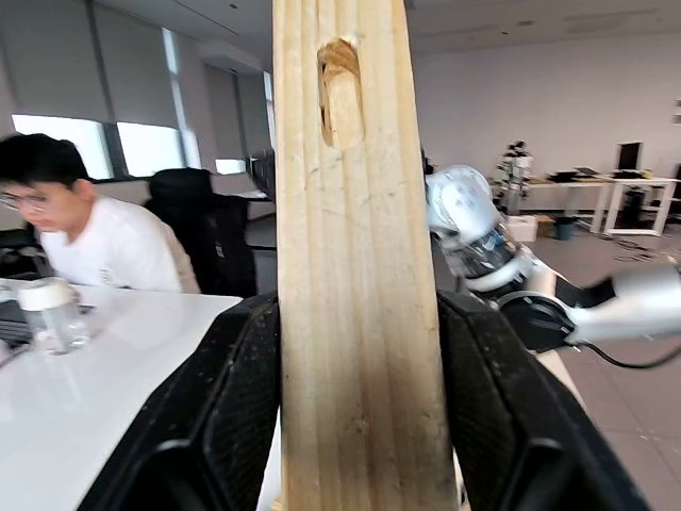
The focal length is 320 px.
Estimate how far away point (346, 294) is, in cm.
7.8
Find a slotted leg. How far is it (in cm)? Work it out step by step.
Position in the image: (356, 267)
Edge pixels: (278, 257), (430, 254)
Size in pixels = sqrt((430 - 278)^2 + (257 - 254)^2) = 152 px
Actual size ≈ 3.8 cm
Depth = focal length * actual size / size in pixels = 320 * 3.8 / 152 = 8.0 cm
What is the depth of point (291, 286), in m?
0.081
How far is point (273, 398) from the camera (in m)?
0.077
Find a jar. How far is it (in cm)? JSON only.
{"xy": [48, 313], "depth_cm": 63.6}
